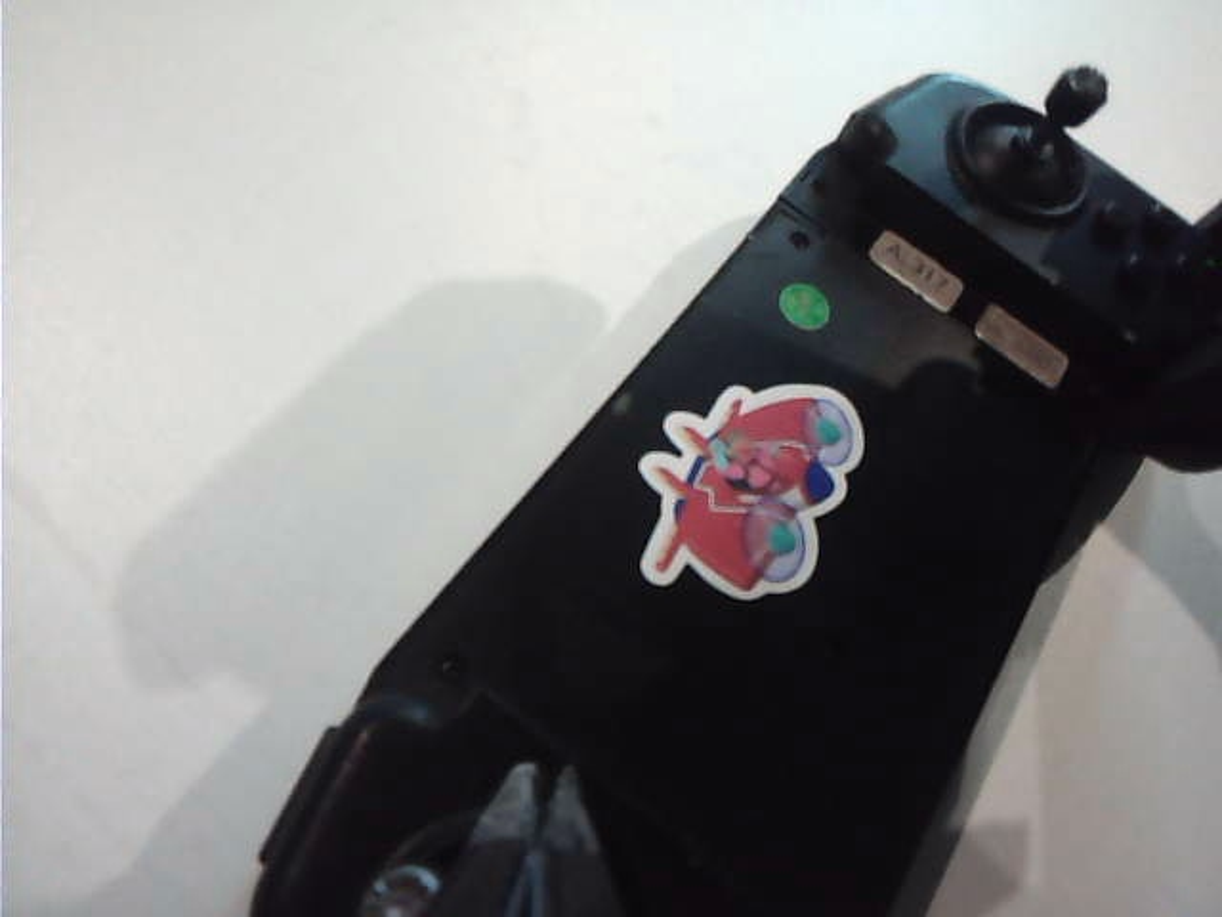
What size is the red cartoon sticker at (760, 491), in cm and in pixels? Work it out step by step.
Actual size ≈ 3.3 cm
Opposite edges: (655, 491), (844, 491)
Size in pixels = 844 - 655 = 189 px
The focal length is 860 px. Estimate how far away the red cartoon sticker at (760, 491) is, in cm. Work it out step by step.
Distance from the camera = focal length * actual size / size in pixels = 860 * 3.3 / 189 = 15.0 cm
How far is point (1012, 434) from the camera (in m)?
0.158
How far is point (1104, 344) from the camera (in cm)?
16.3
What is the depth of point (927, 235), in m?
0.168
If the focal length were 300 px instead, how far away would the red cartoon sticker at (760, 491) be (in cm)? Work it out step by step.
Distance from the camera = focal length * actual size / size in pixels = 300 * 3.3 / 189 = 5.2 cm
